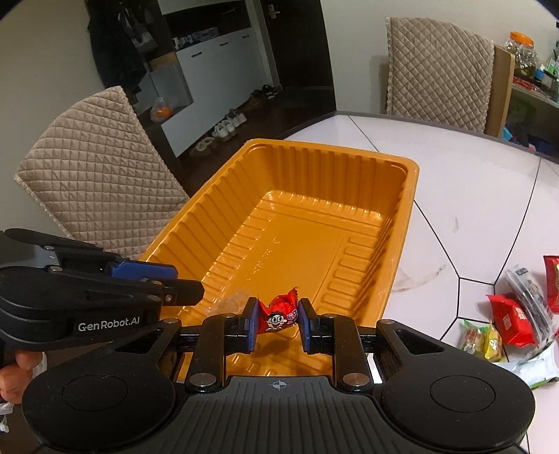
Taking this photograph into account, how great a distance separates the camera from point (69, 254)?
0.131m

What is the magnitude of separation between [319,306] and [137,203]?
0.773 metres

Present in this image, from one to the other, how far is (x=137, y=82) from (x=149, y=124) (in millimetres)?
371

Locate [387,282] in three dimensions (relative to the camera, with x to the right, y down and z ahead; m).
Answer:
(0.073, 0.027, 0.166)

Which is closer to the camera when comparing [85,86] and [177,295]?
[177,295]

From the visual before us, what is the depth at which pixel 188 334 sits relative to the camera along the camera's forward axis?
8.4cm

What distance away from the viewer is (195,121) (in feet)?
6.502

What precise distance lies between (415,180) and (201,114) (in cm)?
221.4

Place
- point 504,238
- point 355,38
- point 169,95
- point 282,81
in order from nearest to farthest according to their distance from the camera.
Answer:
point 504,238 → point 355,38 → point 169,95 → point 282,81

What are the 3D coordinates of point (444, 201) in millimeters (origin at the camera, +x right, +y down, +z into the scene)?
(212, -52, 286)

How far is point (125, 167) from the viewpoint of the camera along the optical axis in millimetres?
710

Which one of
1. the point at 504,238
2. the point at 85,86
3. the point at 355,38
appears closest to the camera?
the point at 504,238

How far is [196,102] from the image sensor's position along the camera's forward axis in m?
1.914

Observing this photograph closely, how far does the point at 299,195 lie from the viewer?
33.4cm

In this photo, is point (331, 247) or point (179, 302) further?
point (331, 247)

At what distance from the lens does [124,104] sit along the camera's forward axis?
0.630m

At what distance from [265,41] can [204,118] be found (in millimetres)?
1306

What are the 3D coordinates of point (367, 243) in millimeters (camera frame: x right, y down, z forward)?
(93, 2, 267)

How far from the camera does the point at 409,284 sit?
23.0cm

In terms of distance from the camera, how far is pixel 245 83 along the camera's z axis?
236.6cm

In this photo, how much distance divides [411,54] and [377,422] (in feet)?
3.597

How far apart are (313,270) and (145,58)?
7.403 feet

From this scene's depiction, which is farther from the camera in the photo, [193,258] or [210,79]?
[210,79]
